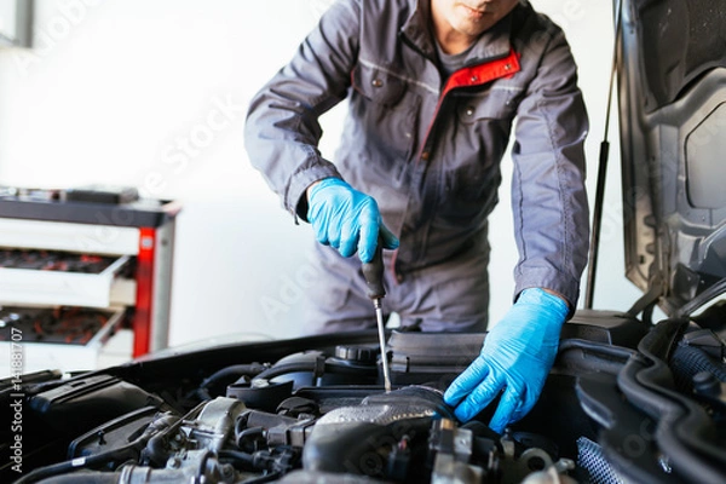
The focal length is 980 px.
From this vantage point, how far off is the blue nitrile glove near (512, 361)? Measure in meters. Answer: Somewhere near 1.173 m.
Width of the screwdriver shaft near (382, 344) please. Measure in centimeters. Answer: roughly 0.8 cm
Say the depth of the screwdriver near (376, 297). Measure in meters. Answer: About 1.282 m.
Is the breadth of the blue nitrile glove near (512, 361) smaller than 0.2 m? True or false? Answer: True.
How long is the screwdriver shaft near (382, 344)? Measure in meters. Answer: Somewhere around 0.120 m.
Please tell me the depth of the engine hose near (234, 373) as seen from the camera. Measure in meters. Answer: The camera is 1.326 m from the engine hose near (234, 373).
